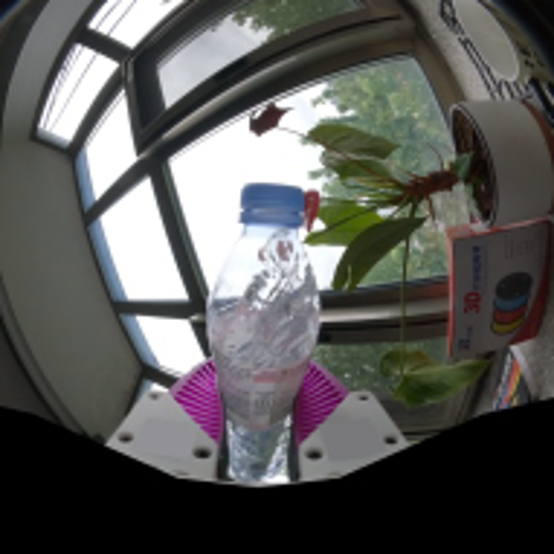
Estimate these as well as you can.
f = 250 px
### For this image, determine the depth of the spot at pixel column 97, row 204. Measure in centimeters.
Depth: 135.4 cm.

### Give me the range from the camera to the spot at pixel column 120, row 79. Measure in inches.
34.2 in from the camera.

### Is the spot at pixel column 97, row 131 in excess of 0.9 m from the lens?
yes

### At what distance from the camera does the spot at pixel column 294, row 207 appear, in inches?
It's roughly 3.9 in from the lens.

